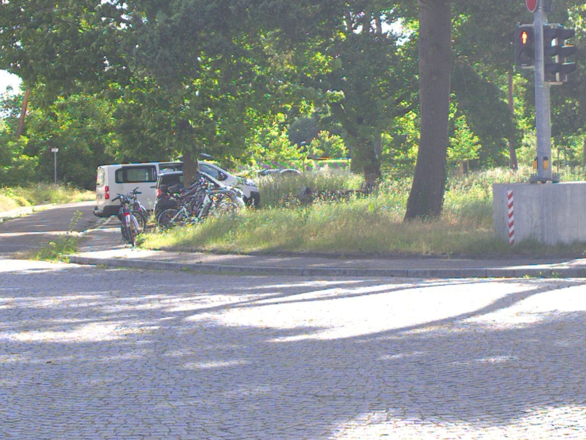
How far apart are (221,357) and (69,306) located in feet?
18.6

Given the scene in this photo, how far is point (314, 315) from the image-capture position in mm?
17782

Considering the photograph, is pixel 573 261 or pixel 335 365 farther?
pixel 573 261

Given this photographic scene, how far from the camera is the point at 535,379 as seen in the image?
12.4 metres

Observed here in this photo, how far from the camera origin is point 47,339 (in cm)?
1589

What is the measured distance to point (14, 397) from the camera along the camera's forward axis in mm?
11893

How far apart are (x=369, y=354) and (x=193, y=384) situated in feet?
7.07

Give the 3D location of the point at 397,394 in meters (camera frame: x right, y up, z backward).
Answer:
(0.68, -1.13, -11.67)

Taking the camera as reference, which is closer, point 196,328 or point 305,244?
point 196,328

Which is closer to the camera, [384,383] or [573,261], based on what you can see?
[384,383]

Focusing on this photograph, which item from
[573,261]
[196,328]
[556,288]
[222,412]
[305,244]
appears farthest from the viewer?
[305,244]

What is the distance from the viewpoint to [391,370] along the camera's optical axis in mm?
13030

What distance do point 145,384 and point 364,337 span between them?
357 cm

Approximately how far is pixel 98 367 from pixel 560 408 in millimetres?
4138

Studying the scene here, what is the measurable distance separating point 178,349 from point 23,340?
5.81 feet

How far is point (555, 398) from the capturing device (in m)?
11.4

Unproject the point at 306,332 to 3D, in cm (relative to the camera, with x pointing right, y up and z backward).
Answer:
(12, -101, -1615)

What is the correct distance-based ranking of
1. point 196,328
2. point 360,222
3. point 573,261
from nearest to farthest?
1. point 196,328
2. point 573,261
3. point 360,222

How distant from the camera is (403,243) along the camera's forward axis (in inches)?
1117

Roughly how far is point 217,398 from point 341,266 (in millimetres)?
14536

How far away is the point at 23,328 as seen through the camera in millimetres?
17058

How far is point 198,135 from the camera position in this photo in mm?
46699

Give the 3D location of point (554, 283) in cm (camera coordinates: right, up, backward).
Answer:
(313, -76, -2139)
